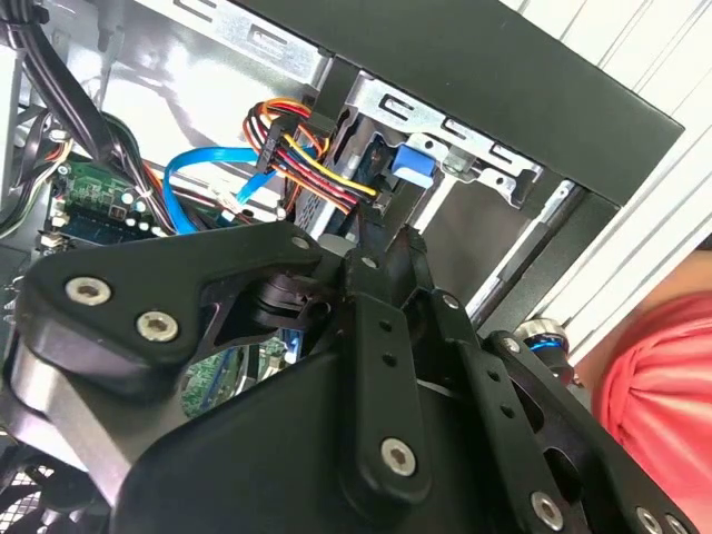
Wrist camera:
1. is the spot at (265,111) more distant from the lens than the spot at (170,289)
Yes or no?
Yes.
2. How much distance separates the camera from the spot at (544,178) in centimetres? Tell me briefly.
Depth: 17.4 cm.
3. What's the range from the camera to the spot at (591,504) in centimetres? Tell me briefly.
The camera is 8.4 cm from the spot at (591,504).
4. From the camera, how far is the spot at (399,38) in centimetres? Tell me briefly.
It's roughly 13.6 cm from the lens.
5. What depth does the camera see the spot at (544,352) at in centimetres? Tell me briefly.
43.1 cm, roughly.
